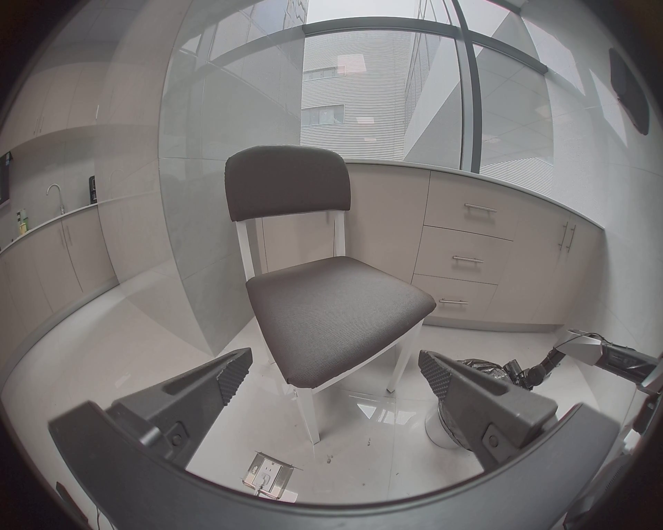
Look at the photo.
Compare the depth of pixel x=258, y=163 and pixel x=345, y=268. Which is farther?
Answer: Pixel x=345, y=268.
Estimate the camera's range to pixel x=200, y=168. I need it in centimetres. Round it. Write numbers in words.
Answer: Forty-nine centimetres.
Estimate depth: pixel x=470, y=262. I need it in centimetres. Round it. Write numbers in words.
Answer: Sixty-eight centimetres.
